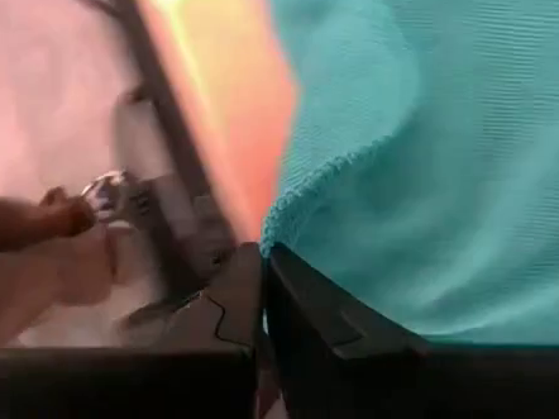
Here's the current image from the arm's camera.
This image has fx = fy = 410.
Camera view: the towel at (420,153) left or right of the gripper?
Right, judging by the image.

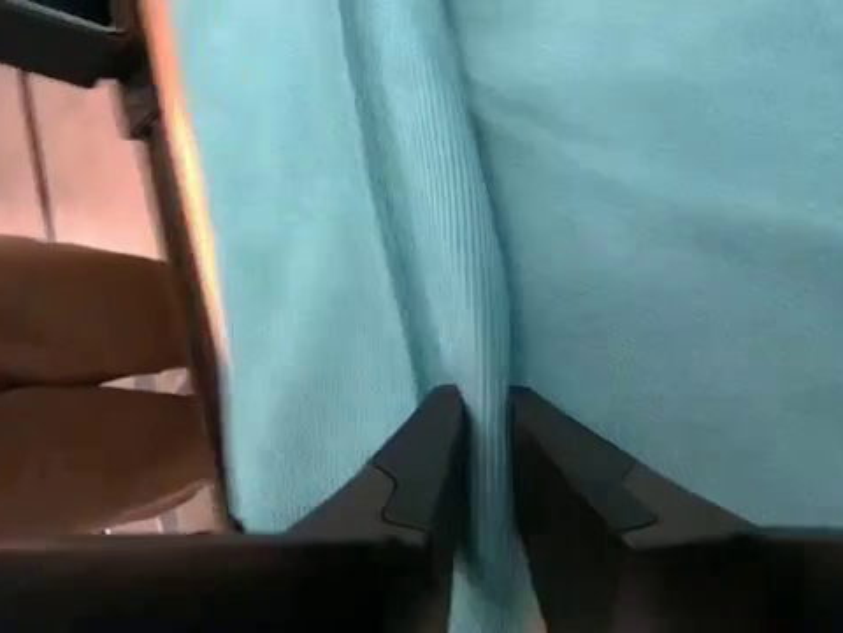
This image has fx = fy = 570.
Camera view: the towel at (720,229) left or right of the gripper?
Right, judging by the image.

